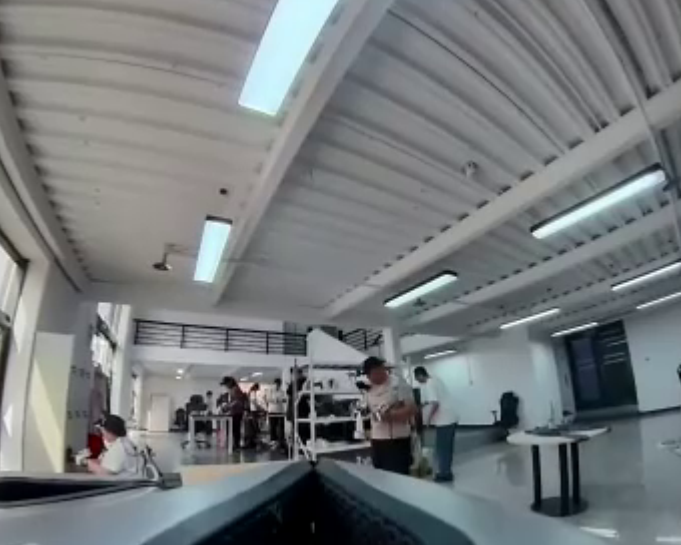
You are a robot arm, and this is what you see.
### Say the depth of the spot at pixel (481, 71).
It's roughly 4.5 feet from the lens.

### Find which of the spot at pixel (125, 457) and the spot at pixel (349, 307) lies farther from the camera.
Farther: the spot at pixel (349, 307)

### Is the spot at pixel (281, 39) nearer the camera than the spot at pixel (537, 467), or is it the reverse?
I'd say the spot at pixel (281, 39).

